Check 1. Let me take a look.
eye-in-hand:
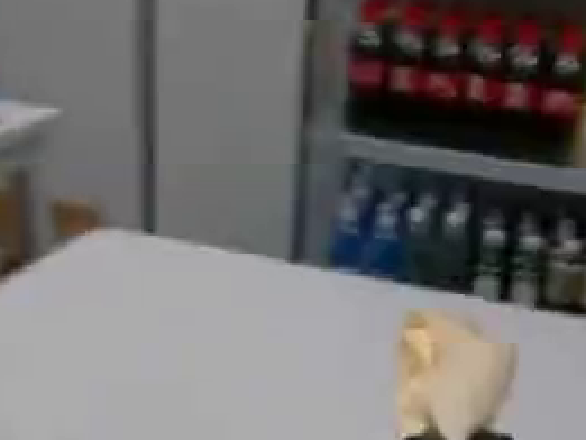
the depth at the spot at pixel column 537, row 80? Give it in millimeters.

1296 mm

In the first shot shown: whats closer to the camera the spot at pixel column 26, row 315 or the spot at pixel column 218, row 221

the spot at pixel column 26, row 315

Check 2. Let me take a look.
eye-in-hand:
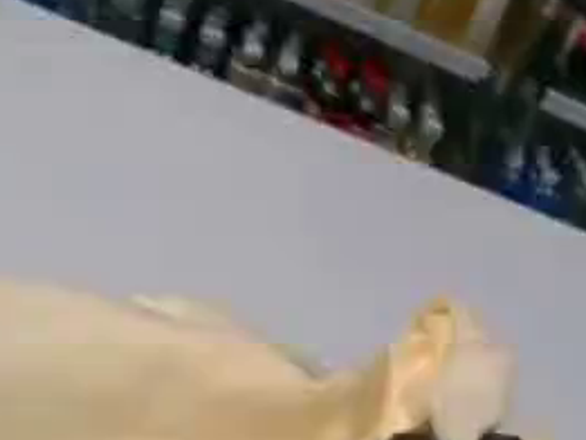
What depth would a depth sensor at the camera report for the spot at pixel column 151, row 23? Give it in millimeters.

1389 mm

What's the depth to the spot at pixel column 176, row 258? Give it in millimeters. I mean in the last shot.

400 mm

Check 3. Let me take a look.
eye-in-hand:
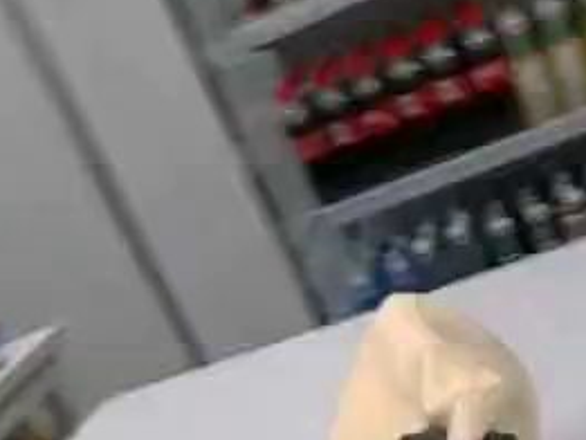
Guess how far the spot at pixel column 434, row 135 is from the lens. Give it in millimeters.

1373 mm

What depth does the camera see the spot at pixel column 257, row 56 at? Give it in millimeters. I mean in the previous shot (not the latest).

1365 mm

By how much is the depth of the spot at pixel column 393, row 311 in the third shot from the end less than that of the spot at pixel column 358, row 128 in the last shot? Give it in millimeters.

743 mm

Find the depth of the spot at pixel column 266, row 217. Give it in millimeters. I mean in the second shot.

469 mm

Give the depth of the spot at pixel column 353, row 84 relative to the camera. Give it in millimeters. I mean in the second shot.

1401 mm

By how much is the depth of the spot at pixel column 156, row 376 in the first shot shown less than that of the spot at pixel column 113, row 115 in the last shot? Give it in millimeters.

1606 mm

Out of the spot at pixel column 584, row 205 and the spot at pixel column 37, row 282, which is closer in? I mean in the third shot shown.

the spot at pixel column 584, row 205

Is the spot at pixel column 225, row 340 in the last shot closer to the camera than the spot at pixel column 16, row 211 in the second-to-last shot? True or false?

false

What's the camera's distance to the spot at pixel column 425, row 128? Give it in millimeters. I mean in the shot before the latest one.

1406 mm

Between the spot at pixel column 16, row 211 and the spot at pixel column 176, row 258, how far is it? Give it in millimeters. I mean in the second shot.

78 mm

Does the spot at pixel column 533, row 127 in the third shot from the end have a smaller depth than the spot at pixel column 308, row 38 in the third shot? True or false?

true

